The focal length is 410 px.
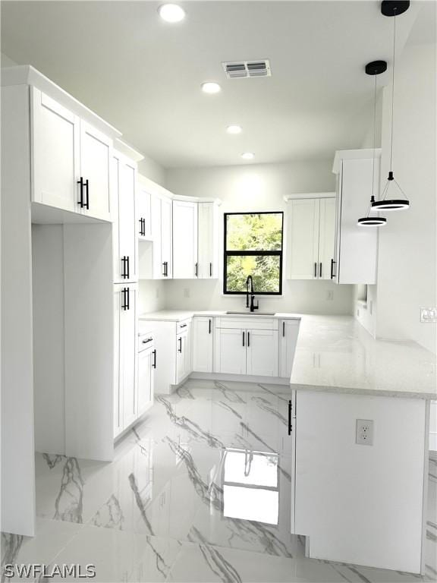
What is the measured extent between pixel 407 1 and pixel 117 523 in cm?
327

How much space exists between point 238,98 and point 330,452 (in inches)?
115

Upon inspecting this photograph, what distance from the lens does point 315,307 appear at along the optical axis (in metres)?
5.54

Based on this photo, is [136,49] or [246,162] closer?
[136,49]

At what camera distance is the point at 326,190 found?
5.41 meters

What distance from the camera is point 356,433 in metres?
1.94

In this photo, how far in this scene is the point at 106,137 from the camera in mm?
2873

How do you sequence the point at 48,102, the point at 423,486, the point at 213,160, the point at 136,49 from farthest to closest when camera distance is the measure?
1. the point at 213,160
2. the point at 136,49
3. the point at 48,102
4. the point at 423,486

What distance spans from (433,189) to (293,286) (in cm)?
259

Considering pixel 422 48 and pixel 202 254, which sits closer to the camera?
pixel 422 48

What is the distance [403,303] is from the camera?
3.29m

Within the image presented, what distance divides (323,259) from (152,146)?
253 centimetres

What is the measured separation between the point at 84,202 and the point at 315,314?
3649mm

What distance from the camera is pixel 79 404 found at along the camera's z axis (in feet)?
10.0

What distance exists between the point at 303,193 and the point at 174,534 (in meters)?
4.42

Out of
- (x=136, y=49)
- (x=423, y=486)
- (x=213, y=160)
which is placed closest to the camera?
(x=423, y=486)

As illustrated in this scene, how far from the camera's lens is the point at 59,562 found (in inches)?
77.9

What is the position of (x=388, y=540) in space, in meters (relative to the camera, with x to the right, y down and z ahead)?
(0.79, 1.15, 1.90)

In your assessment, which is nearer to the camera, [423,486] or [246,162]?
[423,486]

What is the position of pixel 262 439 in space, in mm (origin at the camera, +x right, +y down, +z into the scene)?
(368, 1251, 3463)

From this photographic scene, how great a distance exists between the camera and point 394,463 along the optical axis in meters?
1.90

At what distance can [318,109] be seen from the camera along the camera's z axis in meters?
3.80

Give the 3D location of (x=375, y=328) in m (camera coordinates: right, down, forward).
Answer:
(1.29, 0.30, 3.37)
